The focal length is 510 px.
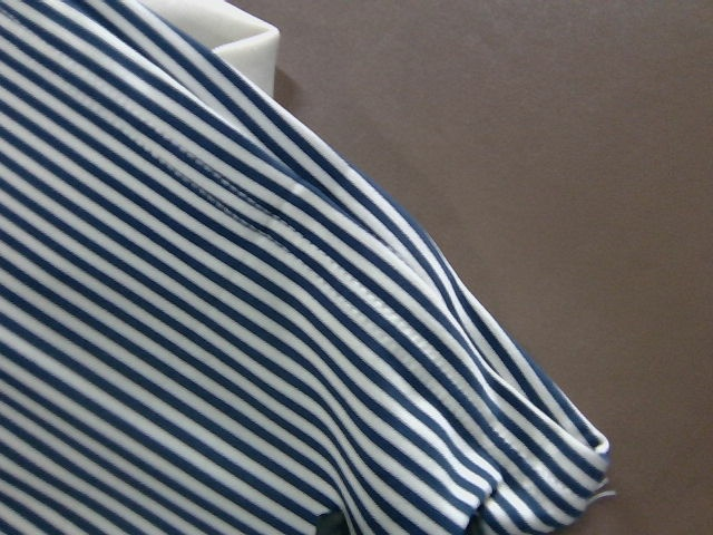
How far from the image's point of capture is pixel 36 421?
14.8 cm

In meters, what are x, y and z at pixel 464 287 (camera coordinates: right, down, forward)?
(0.032, 0.006, 0.156)

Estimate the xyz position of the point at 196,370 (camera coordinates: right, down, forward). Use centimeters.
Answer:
(-4.8, 3.1, 15.3)

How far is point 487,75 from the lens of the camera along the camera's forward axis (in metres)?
0.17

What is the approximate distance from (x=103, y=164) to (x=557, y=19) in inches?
6.07

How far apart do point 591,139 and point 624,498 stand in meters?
0.12

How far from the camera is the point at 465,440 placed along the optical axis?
0.479 feet

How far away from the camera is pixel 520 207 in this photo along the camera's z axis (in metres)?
0.17

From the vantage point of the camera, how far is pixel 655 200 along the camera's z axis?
0.17 meters

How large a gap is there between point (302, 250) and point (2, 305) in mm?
89

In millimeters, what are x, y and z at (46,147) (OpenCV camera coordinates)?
(-93, -35, 153)

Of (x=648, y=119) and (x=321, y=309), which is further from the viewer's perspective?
(x=648, y=119)

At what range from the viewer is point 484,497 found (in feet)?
0.47

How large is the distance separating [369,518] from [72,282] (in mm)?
109

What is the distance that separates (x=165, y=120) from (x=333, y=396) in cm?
9.4

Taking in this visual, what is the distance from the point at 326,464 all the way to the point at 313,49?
0.13m

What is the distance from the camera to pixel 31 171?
0.15 metres

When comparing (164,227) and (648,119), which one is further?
(648,119)

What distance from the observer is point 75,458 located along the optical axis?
148 mm

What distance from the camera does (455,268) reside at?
164 mm

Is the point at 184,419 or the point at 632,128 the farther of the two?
the point at 632,128
